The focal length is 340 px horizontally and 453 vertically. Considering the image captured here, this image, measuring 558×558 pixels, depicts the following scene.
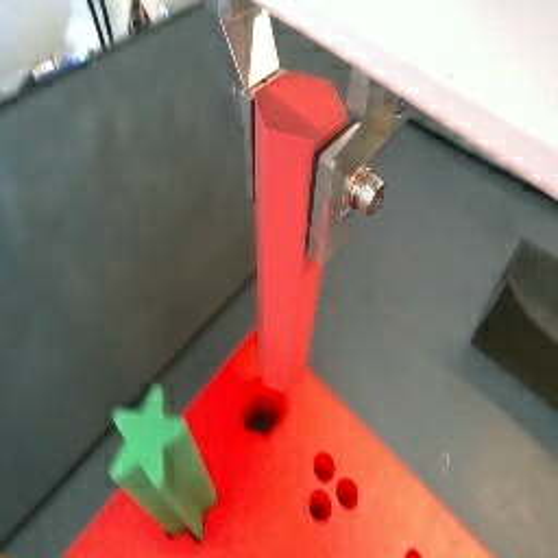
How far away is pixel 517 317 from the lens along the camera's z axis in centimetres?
29.5

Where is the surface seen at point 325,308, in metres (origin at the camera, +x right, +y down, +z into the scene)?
(0.057, 0.022, 0.367)

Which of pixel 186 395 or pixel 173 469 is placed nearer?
pixel 173 469

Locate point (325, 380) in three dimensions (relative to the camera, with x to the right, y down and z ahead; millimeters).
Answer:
(51, 71, 328)

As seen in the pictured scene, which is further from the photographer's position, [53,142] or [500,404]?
[500,404]

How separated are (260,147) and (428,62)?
0.070 m

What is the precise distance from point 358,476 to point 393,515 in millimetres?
28

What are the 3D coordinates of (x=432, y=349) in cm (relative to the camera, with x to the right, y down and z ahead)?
(16.1, 5.2, 34.2)

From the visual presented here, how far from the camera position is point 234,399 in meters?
0.267

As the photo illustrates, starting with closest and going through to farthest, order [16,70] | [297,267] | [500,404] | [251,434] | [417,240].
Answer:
[297,267]
[251,434]
[500,404]
[417,240]
[16,70]

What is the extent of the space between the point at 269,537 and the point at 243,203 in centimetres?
24.4

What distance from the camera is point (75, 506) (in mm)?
277

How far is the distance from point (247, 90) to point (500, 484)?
31.0 cm

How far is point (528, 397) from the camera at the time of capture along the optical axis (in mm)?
317

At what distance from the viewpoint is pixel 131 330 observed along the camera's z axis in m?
0.311

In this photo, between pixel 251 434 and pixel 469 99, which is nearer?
pixel 469 99

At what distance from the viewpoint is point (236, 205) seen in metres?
0.370

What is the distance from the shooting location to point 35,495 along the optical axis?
0.273m

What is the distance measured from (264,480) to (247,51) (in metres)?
0.204

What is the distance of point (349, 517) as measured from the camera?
226mm

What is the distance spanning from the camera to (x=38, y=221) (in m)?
0.272

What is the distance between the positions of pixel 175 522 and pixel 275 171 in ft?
0.563

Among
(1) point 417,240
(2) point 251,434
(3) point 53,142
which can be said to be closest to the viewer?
(2) point 251,434
